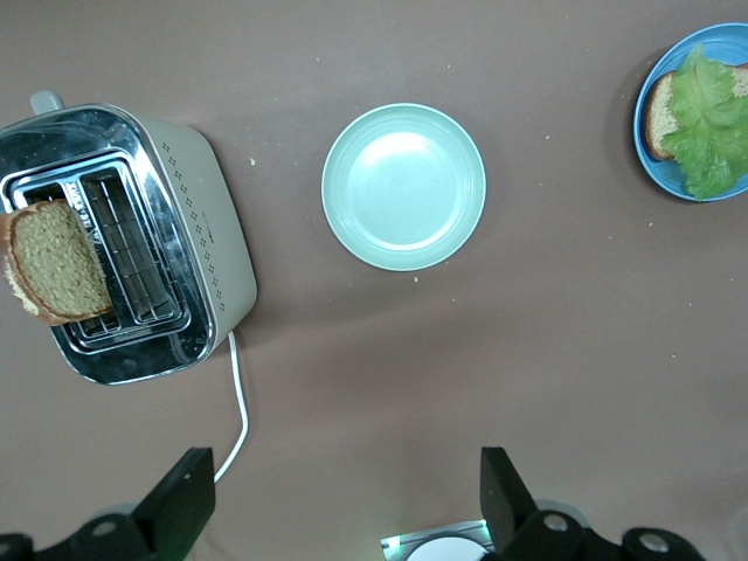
In the end effector's frame, what is the left/right and up/down move toward the toaster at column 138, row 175? Left 19.7 centimetres / up 13.7 centimetres.
In the end effector's frame, what is the left/right and up/down move toward the bread slice at column 53, row 271? Left 26.7 centimetres / up 5.5 centimetres.
In the end effector's frame, what is the left/right and up/down move toward the blue plate at column 403, row 175? Right 4.2 centimetres / up 16.2 centimetres.
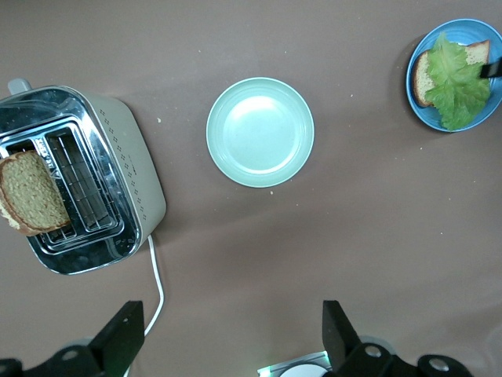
In the end effector's frame, what is the left/right and up/down move toward the toaster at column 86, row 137? Left 20.5 centimetres / up 11.3 centimetres.
In the end effector's frame, what is the left/right and up/down move toward the bread slice at column 32, row 204? Left 27.0 centimetres / up 2.7 centimetres.
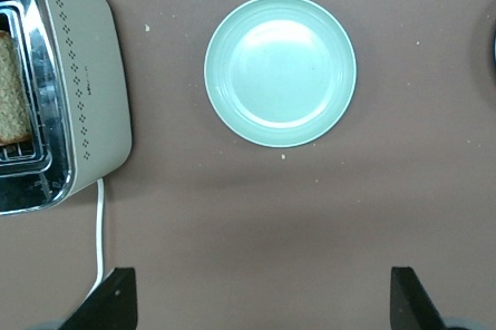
In the end effector's frame, what is the left/right and up/down move toward the toaster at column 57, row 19? Left 22.3 centimetres / up 13.1 centimetres.
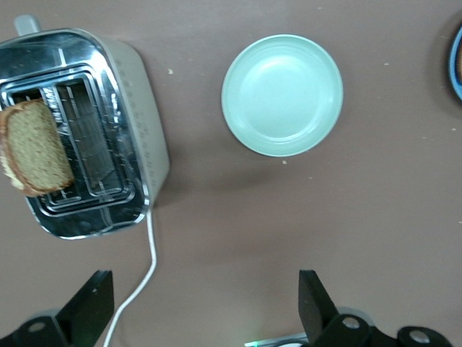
In the end effector's frame, what is the left/right and up/down move toward the bread slice at column 28, row 147? Left 20.9 centimetres / up 5.7 centimetres.
